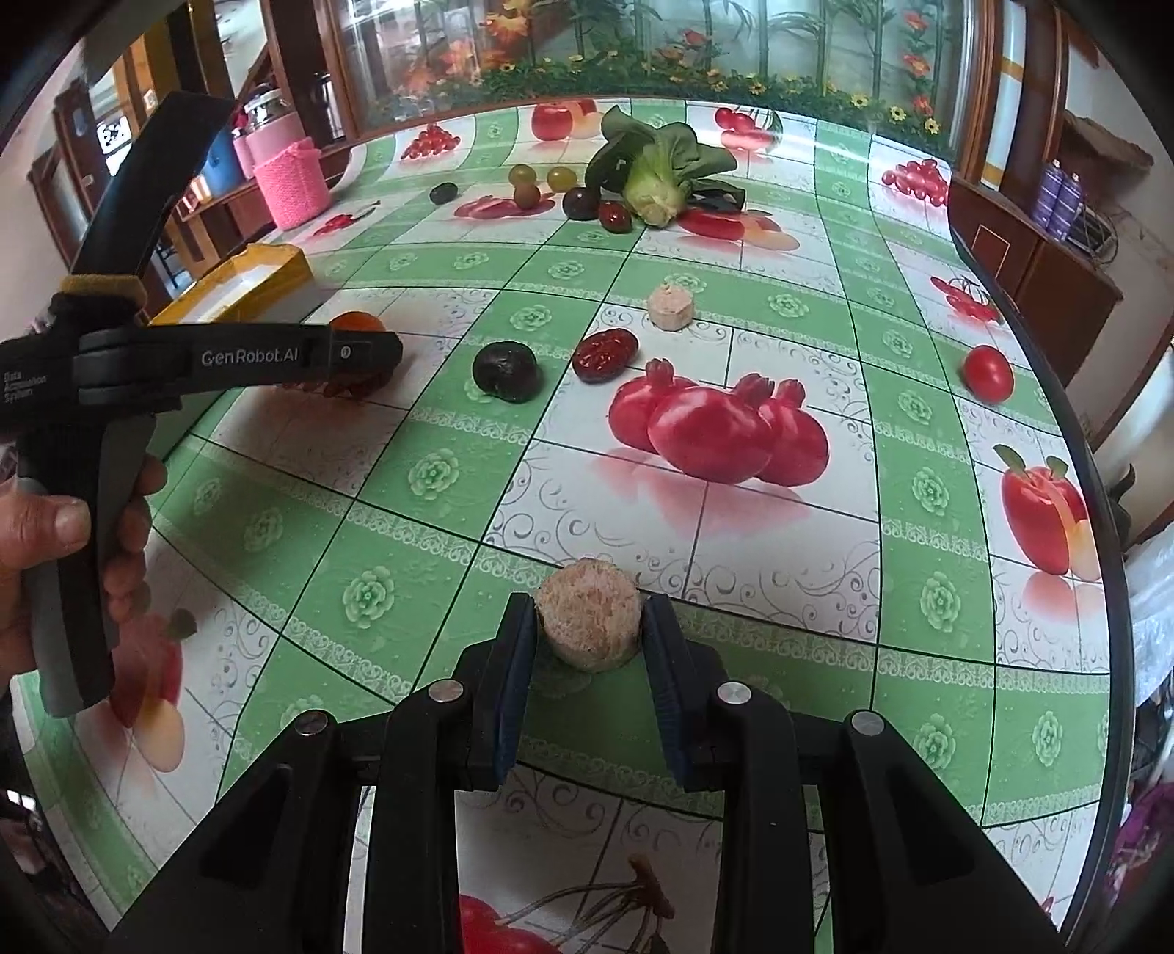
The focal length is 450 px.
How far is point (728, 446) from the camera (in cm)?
16.1
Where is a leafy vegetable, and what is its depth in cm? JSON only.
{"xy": [658, 170], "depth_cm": 25.2}
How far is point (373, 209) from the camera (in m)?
0.364
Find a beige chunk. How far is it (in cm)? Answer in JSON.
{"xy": [588, 604], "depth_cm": 11.5}
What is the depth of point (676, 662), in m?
0.088
